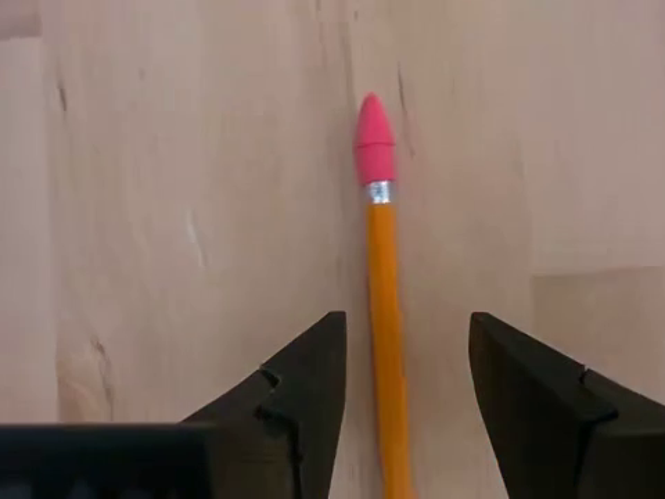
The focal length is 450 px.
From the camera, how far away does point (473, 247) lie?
0.122m

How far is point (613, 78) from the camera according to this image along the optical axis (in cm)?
12.4

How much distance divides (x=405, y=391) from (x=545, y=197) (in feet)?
0.219

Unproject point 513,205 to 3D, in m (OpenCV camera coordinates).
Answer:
(0.051, -0.012, 0.123)

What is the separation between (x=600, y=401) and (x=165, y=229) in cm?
11.0

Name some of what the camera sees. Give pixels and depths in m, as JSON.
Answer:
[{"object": "orange pencil", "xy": [384, 333], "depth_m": 0.117}]

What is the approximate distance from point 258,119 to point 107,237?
0.052m

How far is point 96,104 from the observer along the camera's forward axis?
0.430 ft

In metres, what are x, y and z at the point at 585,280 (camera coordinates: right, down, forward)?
(0.071, 0.009, 0.120)

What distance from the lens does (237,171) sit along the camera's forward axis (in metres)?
0.127

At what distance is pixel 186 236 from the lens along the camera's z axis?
0.414ft

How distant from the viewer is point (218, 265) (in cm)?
12.5

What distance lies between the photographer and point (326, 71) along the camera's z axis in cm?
12.9

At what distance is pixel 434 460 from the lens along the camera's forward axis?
118mm

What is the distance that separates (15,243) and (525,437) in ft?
0.441
